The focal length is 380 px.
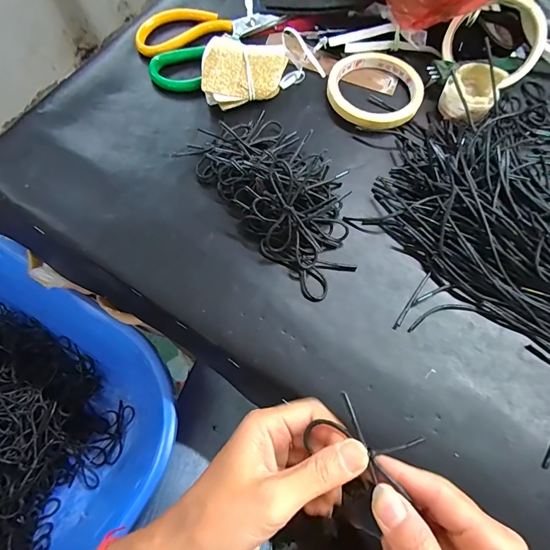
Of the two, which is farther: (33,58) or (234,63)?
(33,58)

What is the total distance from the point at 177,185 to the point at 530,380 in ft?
1.100

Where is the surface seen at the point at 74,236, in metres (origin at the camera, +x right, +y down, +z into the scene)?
(-0.171, -0.033, 0.321)

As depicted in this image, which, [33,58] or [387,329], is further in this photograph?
[33,58]

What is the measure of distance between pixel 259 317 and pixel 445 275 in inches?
6.24

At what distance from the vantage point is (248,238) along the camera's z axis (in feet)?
1.078

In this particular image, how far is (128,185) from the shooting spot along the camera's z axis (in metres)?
0.341

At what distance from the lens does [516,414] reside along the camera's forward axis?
28.2 cm

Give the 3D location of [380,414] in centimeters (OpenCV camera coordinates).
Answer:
(7.9, 10.4, 28.1)

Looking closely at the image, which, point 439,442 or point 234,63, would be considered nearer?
point 439,442

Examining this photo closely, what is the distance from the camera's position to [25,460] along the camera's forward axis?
0.449 meters

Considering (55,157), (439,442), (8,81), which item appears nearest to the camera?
(439,442)

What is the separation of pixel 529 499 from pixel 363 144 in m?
0.317

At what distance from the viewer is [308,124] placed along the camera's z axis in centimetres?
37.3

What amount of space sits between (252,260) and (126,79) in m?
0.239

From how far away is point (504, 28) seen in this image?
399 mm

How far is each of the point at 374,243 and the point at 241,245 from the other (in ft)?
0.387

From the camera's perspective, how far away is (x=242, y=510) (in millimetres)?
190

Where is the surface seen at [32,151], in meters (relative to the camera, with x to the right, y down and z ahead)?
(-0.220, -0.111, 0.341)

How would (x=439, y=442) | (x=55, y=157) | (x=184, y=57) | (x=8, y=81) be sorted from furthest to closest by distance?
1. (x=8, y=81)
2. (x=184, y=57)
3. (x=55, y=157)
4. (x=439, y=442)

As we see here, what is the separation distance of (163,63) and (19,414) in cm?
44.4

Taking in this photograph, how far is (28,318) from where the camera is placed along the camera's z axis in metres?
0.528

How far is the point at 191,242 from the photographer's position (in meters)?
0.325
